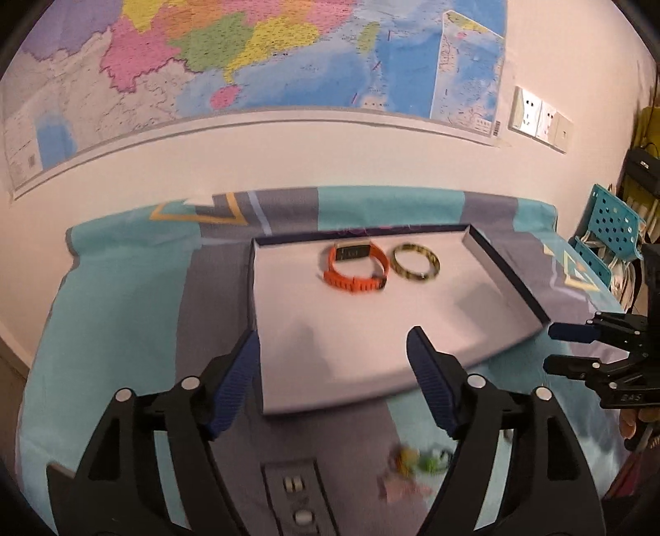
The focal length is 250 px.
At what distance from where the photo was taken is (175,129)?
23.9 centimetres

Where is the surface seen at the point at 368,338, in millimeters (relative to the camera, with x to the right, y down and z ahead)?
(32, 64, 216)

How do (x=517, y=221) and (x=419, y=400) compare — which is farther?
(x=517, y=221)

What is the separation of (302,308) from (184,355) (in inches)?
4.68

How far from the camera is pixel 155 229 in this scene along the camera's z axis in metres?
0.29

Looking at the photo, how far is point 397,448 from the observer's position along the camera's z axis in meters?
0.14

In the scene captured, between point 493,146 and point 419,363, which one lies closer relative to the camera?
point 419,363

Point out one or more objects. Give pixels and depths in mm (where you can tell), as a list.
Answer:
- tray [371, 330]: 222 mm
- orange band [355, 267]

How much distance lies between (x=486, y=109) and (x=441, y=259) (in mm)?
271

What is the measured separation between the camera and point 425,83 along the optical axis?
264 mm

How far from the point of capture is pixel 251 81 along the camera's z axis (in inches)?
8.98

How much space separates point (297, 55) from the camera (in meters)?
0.22

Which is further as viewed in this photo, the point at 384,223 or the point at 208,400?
the point at 384,223

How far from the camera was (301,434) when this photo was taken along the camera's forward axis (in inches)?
5.93

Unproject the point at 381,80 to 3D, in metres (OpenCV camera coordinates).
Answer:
(0.063, -0.238, 0.257)

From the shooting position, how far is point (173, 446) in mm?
43

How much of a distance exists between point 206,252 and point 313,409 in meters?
0.22

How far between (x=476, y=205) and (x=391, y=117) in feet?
0.75
